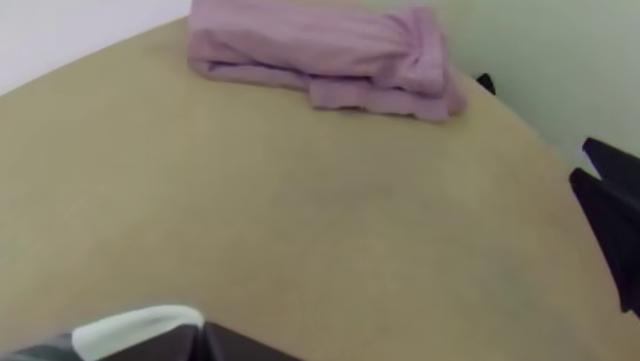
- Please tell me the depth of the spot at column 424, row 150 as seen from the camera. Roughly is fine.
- ~0.48m.
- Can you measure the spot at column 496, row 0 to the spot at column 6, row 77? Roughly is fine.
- ~1.70m.
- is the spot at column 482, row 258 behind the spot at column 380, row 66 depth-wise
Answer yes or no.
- No.
